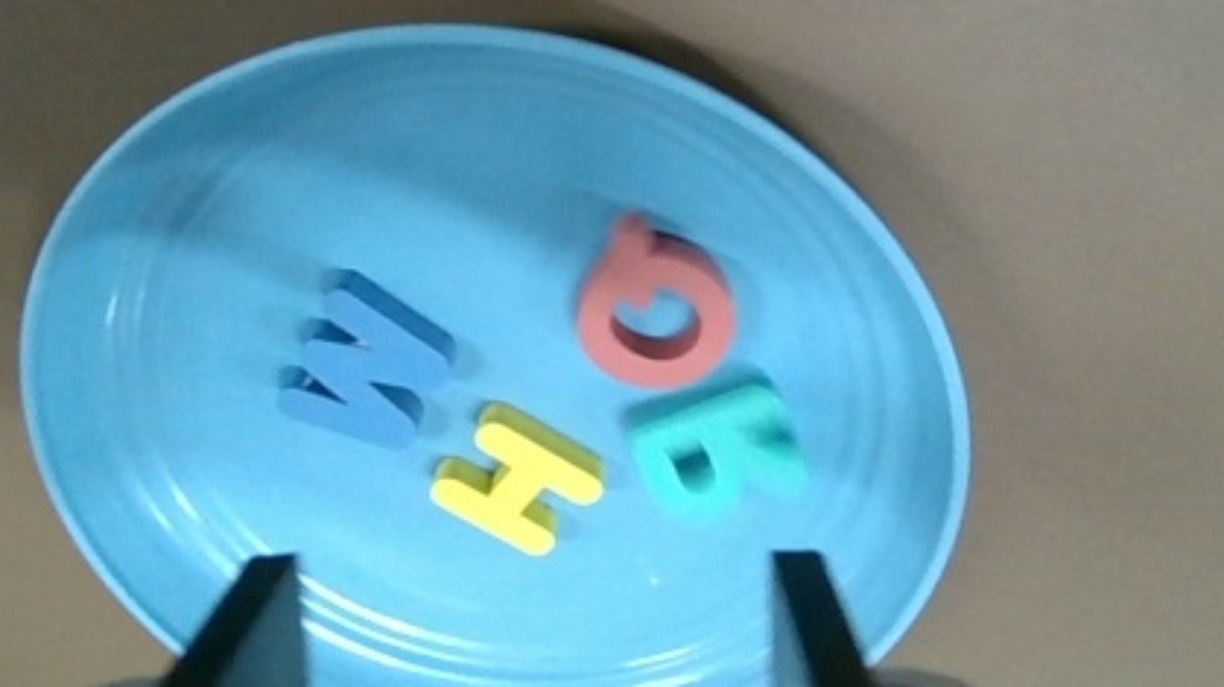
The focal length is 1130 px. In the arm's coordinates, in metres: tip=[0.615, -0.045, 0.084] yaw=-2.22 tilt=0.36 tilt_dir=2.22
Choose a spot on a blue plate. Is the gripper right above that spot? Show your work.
Blue plate: at (200, 323)
Where the gripper would land: (591, 306)
Error right in the picture ~ -0.087 m
Error up in the picture ~ -0.011 m
Picture right, in the arm's axes = (cos(yaw), sin(yaw)) = (cos(-2.22), sin(-2.22)) = (-0.605, -0.797)
Picture up, in the arm's axes = (-sin(yaw), cos(yaw)) = (0.797, -0.605)
Move = error right * picture right + error up * picture up = -0.087 * (-0.605, -0.797) + (-0.011) * (0.797, -0.605) = (0.044, 0.076) m
Goal = tip + move = (0.615, -0.045) + (0.044, 0.076) = (0.659, 0.031) m
Length of the move = sqrt(0.044**2 + 0.076**2) = 0.088 m
Lined up (within 0.02 m)? 0.088 >= 0.02, so no
